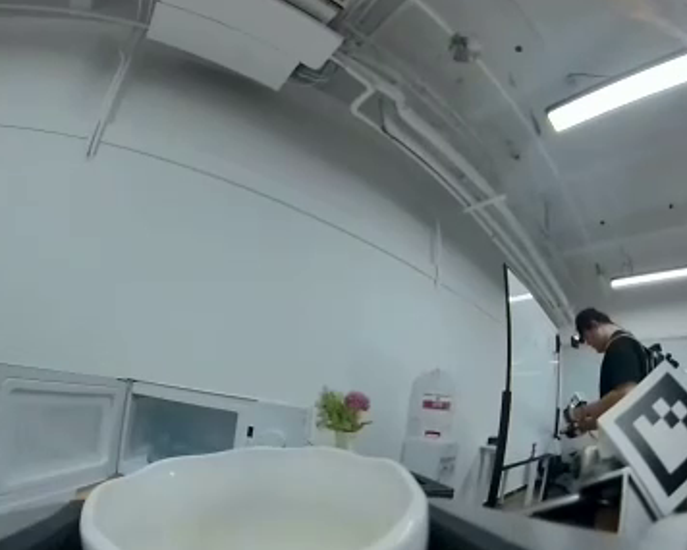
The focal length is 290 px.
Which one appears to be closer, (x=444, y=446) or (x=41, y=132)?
(x=41, y=132)

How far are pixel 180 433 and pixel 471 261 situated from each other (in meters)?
3.474

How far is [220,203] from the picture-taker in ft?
5.169

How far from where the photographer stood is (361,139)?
2.702 metres

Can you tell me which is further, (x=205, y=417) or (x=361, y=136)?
(x=361, y=136)

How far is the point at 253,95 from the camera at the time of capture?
2041mm

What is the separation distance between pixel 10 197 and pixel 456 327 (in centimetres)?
341.5

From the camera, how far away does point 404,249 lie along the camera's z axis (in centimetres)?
260.6

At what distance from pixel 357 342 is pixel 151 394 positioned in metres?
1.540

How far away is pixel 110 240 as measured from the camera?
1109mm

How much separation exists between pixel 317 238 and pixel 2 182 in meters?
1.803

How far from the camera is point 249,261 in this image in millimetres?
1587

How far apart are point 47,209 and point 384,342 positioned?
2193 millimetres

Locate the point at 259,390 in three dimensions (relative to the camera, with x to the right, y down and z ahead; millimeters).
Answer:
(-423, 599, 1394)

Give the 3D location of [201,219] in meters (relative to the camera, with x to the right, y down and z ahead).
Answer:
(-0.729, -0.331, 1.467)

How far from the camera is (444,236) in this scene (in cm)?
317.9

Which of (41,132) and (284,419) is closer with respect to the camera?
(284,419)

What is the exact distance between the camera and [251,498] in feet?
0.294

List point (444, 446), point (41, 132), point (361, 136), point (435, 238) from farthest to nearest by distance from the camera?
point (435, 238) > point (361, 136) > point (444, 446) > point (41, 132)

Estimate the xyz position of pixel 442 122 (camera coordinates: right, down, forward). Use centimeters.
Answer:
(89.7, -133.9, 263.4)

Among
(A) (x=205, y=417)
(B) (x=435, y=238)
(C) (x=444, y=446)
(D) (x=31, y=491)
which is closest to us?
(D) (x=31, y=491)

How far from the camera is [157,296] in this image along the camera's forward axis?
1183 mm

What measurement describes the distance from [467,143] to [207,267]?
2.607m
